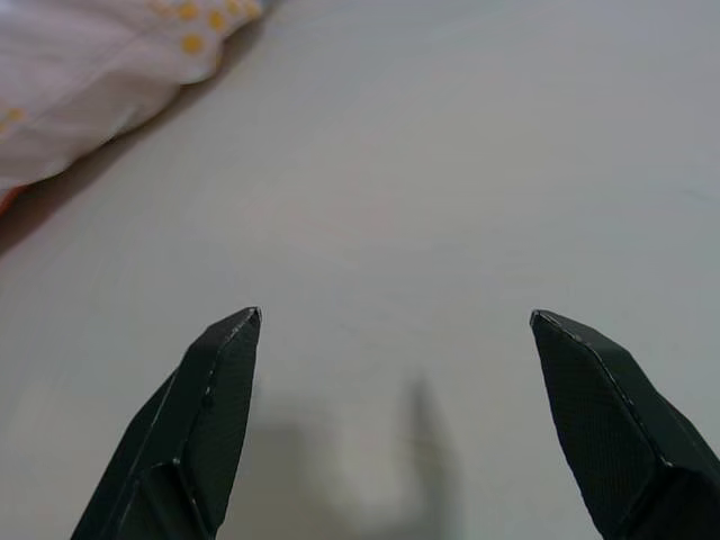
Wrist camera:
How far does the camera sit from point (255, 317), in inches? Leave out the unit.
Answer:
4.3
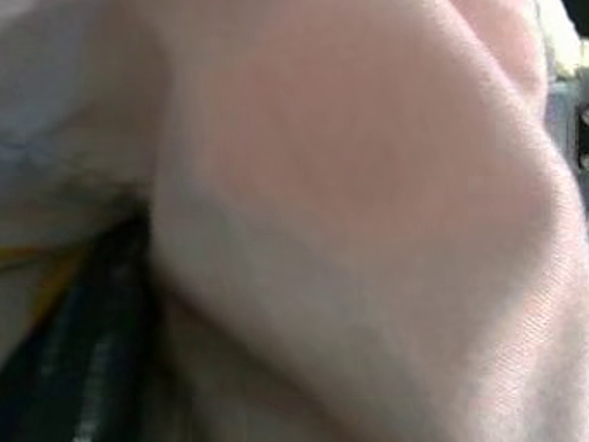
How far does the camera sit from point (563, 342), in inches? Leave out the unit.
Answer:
2.5
